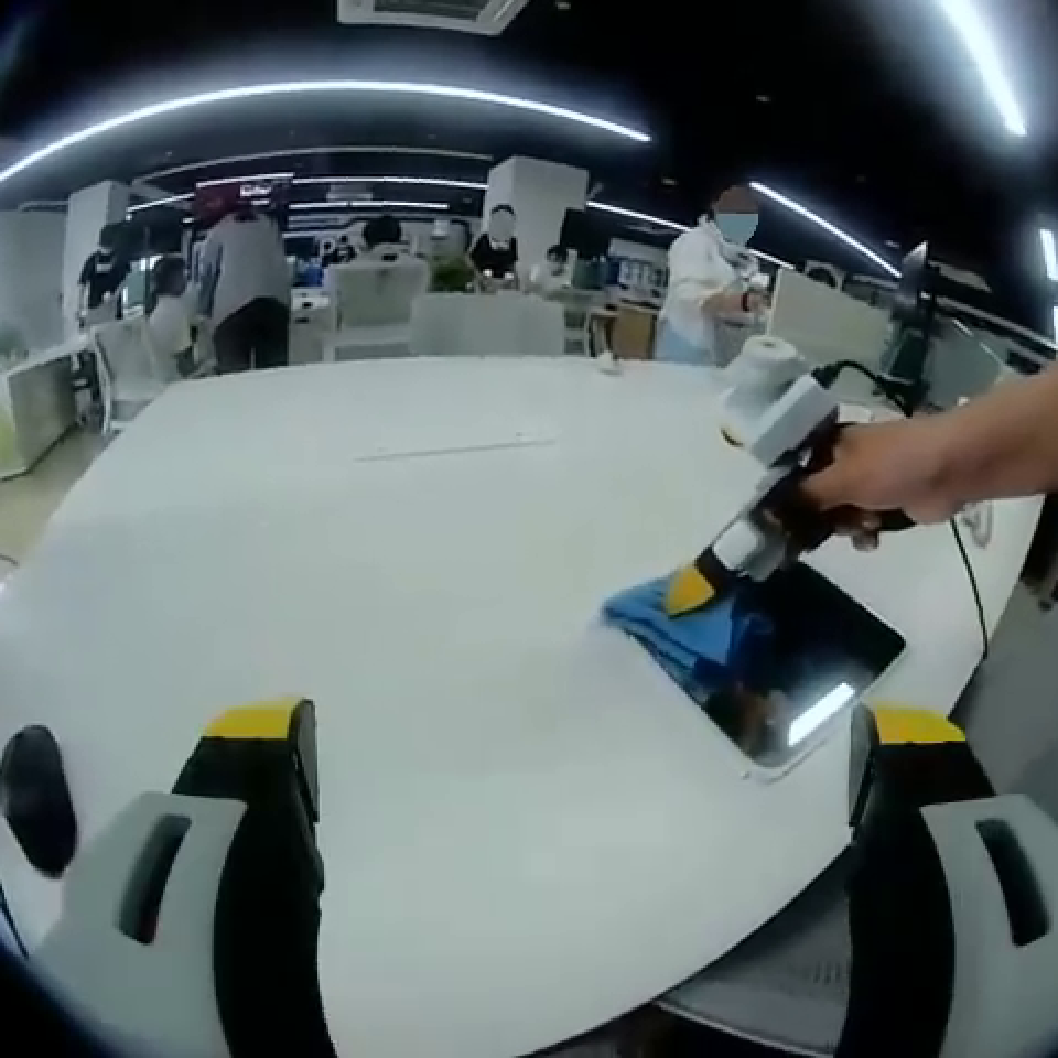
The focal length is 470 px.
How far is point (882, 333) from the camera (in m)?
1.425
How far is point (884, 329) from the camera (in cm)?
142.5
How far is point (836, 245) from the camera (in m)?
4.005
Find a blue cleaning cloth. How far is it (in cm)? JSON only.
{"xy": [704, 649], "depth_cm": 33.2}
